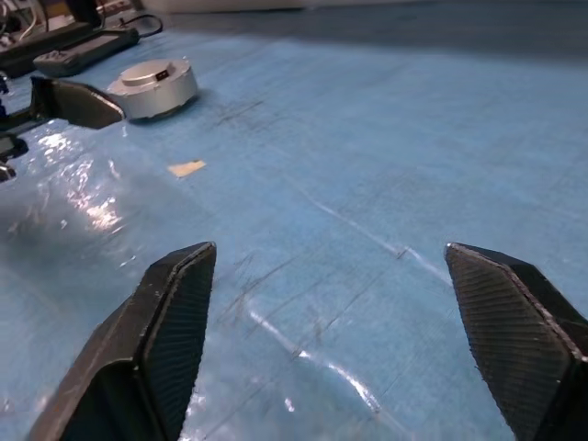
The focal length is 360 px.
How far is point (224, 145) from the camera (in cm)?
30.6
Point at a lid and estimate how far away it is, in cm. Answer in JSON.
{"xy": [146, 75], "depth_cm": 36.8}
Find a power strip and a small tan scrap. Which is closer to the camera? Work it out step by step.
Power strip: pixel (83, 54), depth ≈ 68.1 cm
Small tan scrap: pixel (186, 167), depth ≈ 29.0 cm
Comparison: 29.0 < 68.1
Answer: small tan scrap
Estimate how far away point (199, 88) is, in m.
0.441
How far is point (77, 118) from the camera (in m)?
0.234
